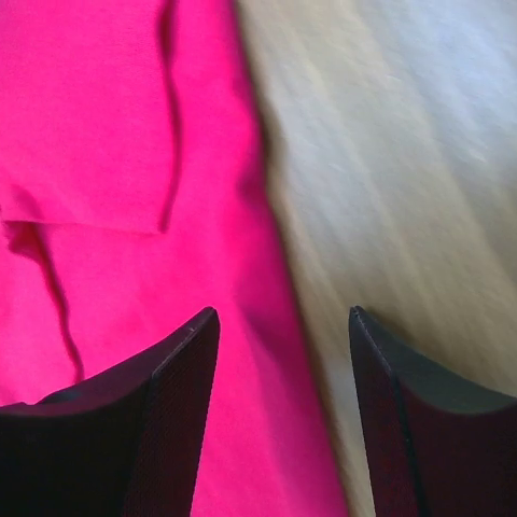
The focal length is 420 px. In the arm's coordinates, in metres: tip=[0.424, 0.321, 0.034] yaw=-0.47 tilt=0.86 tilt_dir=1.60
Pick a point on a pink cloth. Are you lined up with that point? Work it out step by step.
Pink cloth: at (110, 210)
Going straight down, the gripper lands at: (303, 306)
Gap right in the image ≈ -0.100 m
Gap up in the image ≈ 0.037 m
Image right, in the arm's axes = (cos(yaw), sin(yaw)) = (cos(-0.47), sin(-0.47)) = (0.892, -0.453)
Image up, in the arm's axes = (-sin(yaw), cos(yaw)) = (0.453, 0.892)
Move = gap right × image right + gap up × image up = -0.100 × (0.892, -0.453) + 0.037 × (0.453, 0.892) = (-0.072, 0.078) m
Goal = tip + move = (0.424, 0.321) + (-0.072, 0.078) = (0.352, 0.399) m
Distance to move = √((-0.072)² + 0.078²) = 0.106 m
Lined up (within 0.02 m)? 0.106 ≥ 0.02, so no
